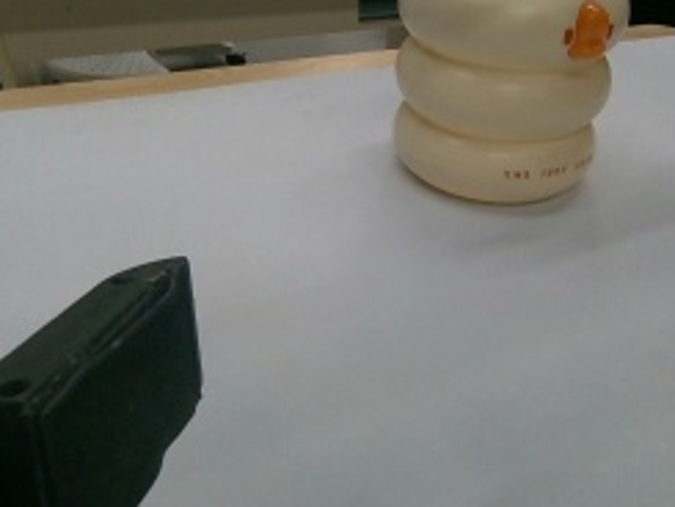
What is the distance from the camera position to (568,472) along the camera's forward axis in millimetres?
166

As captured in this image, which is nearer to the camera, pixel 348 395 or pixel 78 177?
pixel 348 395

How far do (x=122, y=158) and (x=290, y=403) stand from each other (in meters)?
0.19

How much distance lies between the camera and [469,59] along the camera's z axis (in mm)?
245

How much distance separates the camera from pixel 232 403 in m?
0.19

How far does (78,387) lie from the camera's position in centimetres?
6.5

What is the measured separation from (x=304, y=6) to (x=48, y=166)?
4.126 feet

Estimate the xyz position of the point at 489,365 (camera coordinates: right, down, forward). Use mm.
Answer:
(52, 38, 201)

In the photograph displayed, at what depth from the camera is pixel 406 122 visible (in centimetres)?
28.9

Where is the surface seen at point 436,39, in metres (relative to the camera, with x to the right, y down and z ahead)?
(0.042, -0.090, 0.249)

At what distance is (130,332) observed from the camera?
0.245 ft

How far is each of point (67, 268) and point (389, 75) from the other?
0.875ft

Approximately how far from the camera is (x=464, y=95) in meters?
0.25

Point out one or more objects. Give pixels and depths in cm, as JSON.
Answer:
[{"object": "cup", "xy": [508, 73], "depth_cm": 24.4}]

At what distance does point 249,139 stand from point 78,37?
1159 mm

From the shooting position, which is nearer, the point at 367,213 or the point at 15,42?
the point at 367,213

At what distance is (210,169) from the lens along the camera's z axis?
31.5 cm

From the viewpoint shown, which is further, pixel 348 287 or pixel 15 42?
pixel 15 42
